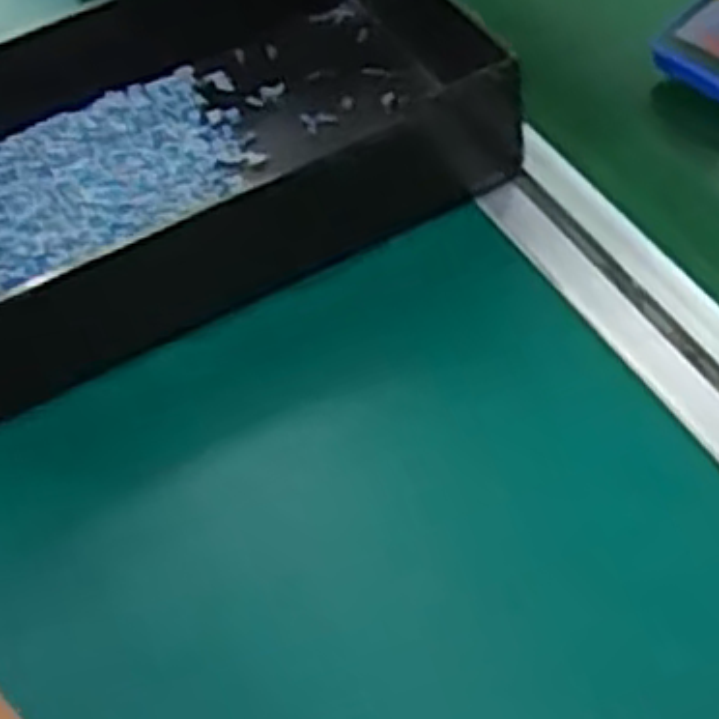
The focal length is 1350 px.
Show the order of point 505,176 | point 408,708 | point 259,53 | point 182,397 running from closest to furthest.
point 408,708 < point 182,397 < point 505,176 < point 259,53

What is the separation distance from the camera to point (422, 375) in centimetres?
48.1

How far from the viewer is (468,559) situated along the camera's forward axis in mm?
447

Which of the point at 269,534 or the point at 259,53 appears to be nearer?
the point at 269,534

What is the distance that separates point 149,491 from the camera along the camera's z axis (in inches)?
17.82

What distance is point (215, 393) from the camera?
48.6cm

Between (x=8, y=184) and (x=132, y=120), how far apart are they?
0.060 metres

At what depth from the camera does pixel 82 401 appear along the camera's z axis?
493 millimetres

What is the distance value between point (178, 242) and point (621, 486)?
0.575ft

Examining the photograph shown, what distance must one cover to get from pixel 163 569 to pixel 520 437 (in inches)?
5.07

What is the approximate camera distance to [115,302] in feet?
1.586

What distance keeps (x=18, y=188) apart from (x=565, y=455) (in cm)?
25.6

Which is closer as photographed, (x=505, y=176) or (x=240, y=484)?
(x=240, y=484)

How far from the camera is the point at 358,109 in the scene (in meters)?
0.573

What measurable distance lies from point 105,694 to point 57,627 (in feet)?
0.088

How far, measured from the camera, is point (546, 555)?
44.5 cm

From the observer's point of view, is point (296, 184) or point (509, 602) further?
point (296, 184)

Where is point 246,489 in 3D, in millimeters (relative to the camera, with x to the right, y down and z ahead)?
(-38, 44, 458)

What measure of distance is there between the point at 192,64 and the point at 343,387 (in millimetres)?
198

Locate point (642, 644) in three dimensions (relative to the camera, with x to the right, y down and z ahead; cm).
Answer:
(9.1, 9.1, 43.2)

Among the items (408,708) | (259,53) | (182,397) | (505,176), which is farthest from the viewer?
(259,53)

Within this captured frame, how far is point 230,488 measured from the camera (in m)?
0.458

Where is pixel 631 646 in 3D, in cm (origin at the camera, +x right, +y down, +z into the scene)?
(8.7, 9.2, 43.2)
